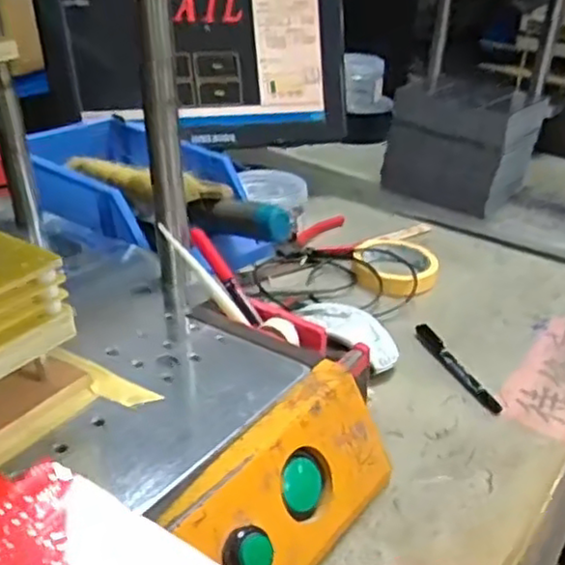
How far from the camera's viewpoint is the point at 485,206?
91.9 centimetres

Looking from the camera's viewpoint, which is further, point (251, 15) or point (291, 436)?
point (251, 15)

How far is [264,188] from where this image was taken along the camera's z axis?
0.86 metres

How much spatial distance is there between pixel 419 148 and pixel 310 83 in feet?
0.56

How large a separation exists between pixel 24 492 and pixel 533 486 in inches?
14.16

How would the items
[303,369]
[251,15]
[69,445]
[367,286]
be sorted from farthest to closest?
[251,15] > [367,286] > [303,369] > [69,445]

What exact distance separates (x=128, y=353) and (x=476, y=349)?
1.159 ft

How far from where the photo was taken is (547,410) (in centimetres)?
56.3

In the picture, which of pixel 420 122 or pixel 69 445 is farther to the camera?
pixel 420 122

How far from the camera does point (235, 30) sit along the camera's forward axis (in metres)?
0.88

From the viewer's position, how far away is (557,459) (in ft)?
1.64

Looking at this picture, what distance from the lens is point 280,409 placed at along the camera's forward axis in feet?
1.40

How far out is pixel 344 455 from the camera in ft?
1.45

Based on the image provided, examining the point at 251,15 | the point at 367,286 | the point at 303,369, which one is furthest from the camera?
the point at 251,15

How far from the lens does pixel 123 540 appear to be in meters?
0.29

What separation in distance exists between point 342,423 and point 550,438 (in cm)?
19.7

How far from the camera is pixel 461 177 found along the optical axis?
933mm

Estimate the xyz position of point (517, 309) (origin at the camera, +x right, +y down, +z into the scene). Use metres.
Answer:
(0.255, 0.033, 0.727)

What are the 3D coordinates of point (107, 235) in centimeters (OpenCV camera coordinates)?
(-15.9, -3.6, 65.8)

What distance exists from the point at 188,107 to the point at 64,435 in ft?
1.85

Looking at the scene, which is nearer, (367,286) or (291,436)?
(291,436)

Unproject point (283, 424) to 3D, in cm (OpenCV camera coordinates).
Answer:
(0.1, 9.1, 41.4)

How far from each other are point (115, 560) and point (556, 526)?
1.083 ft
